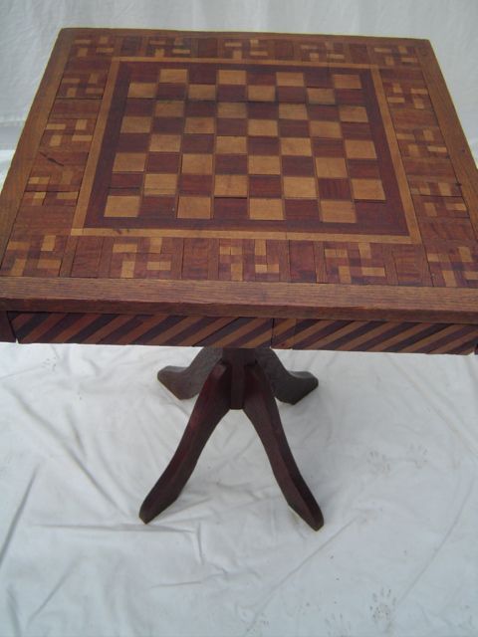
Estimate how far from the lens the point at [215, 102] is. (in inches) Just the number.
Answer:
66.8
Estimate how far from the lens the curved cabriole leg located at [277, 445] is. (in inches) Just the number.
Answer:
70.1
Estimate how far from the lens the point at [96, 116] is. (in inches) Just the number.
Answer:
65.2
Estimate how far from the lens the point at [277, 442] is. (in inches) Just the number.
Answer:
70.1
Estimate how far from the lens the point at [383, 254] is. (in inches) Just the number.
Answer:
58.1
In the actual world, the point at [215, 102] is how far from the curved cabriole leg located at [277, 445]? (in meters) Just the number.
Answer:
0.581
